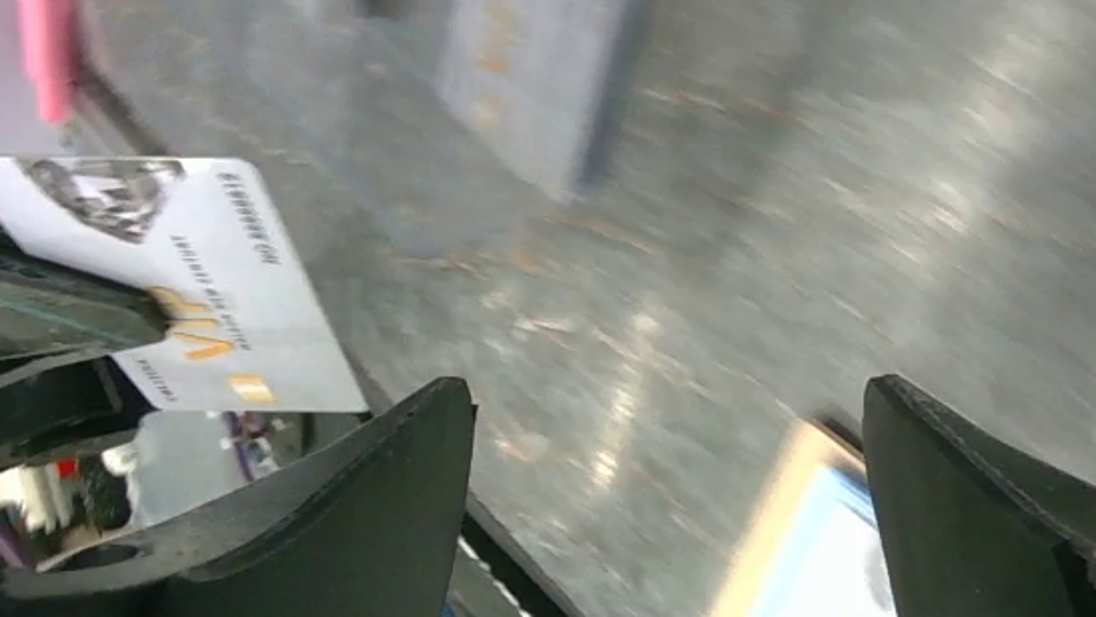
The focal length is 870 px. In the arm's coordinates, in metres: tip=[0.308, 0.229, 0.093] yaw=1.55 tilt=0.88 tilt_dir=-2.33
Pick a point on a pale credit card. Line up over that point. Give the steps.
Pale credit card: at (163, 225)
Where the gripper would land: (905, 277)
Error right in the picture ≈ -0.092 m
Error up in the picture ≈ 0.023 m
Picture right, in the arm's axes = (cos(yaw), sin(yaw)) = (cos(1.55), sin(1.55)) = (0.021, 1.000)
Picture up, in the arm's axes = (-sin(yaw), cos(yaw)) = (-1.000, 0.021)
Move = error right × picture right + error up × picture up = -0.092 × (0.021, 1.000) + 0.023 × (-1.000, 0.021) = (-0.025, -0.092) m
Target = tip + move = (0.308, 0.229) + (-0.025, -0.092) = (0.283, 0.137) m
Distance to move = √((-0.025)² + (-0.092)²) = 0.095 m
Already lined up (within 0.02 m)? 0.095 ≥ 0.02, so no
